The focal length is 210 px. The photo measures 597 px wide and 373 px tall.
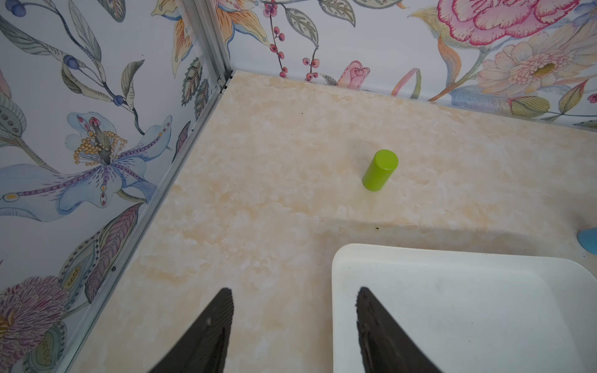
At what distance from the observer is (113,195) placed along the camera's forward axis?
293 millimetres

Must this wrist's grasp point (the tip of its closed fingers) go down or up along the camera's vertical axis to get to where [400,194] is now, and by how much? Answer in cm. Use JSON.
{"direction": "up", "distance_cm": 3.4}

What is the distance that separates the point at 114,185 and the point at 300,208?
0.853 ft

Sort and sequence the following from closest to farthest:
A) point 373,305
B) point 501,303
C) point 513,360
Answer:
point 373,305
point 513,360
point 501,303

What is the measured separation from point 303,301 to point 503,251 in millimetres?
261

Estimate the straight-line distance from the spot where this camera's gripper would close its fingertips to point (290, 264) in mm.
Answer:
172

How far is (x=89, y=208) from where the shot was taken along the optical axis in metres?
0.266

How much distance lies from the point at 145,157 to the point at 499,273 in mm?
511

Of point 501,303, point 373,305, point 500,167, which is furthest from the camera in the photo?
point 500,167

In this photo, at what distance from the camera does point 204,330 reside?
0.069m

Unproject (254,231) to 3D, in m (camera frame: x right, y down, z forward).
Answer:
(-0.055, 0.062, 0.280)

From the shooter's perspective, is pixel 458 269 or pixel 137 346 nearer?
pixel 137 346

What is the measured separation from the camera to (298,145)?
34.3 centimetres

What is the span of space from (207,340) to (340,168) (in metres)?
0.279

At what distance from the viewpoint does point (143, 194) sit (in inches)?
13.46

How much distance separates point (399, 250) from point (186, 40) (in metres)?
0.451

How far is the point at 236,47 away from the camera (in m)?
0.419

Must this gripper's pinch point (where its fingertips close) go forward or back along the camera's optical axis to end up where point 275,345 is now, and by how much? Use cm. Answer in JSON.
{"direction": "forward", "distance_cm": 13.0}

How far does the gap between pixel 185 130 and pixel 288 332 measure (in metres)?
0.368

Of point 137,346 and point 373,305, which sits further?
point 137,346

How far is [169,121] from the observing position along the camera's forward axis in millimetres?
364

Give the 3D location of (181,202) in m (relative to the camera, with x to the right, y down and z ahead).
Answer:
(-0.163, 0.028, 0.299)

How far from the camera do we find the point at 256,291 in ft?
0.814

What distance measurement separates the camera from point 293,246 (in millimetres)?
270

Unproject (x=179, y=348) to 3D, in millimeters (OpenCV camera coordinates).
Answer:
(-35, 47, 63)

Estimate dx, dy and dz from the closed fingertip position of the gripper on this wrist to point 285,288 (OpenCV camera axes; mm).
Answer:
(-12, 68, 154)
